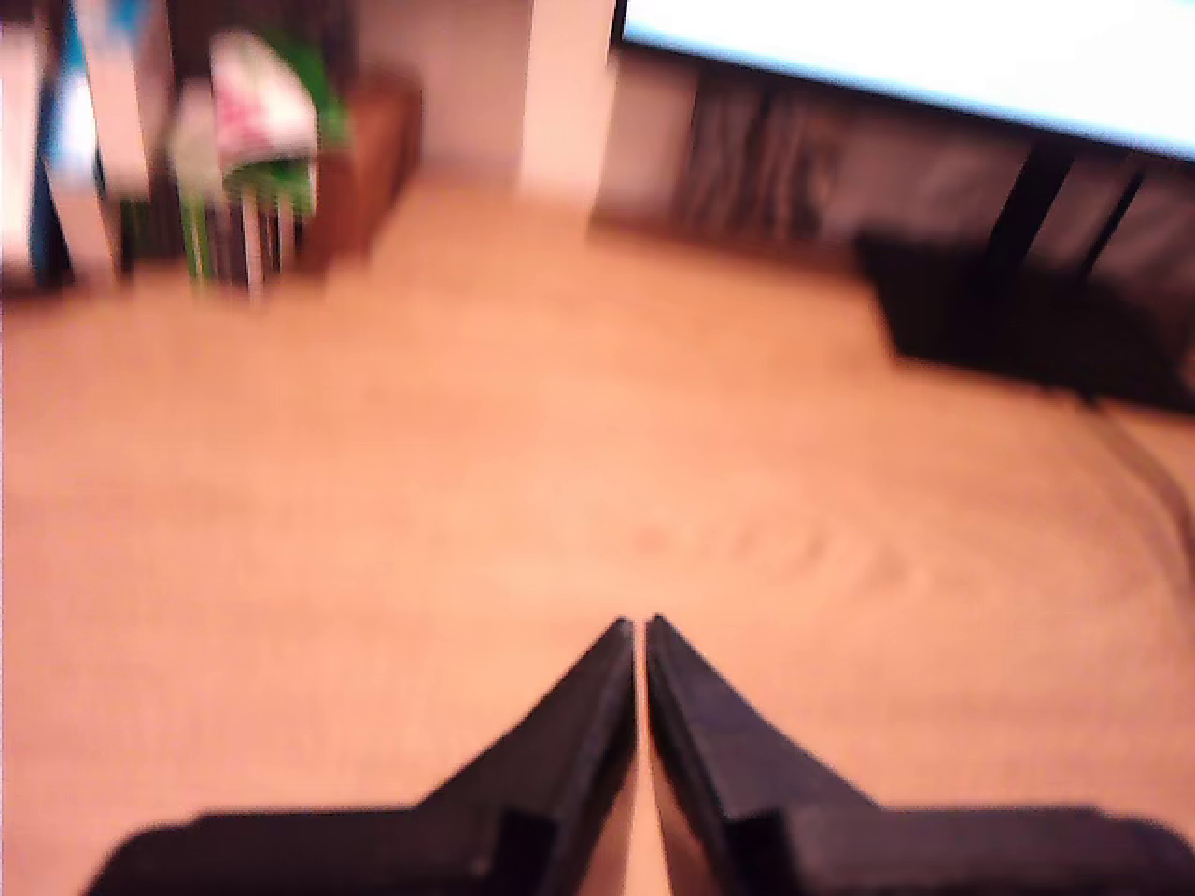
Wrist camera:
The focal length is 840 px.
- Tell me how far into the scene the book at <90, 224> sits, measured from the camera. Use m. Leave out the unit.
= 0.34
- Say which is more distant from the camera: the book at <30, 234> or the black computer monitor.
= black computer monitor
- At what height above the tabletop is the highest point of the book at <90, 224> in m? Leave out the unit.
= 0.08
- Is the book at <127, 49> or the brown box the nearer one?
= book
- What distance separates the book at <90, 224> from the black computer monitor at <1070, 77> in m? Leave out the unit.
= 0.44
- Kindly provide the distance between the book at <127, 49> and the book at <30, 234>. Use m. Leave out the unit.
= 0.08
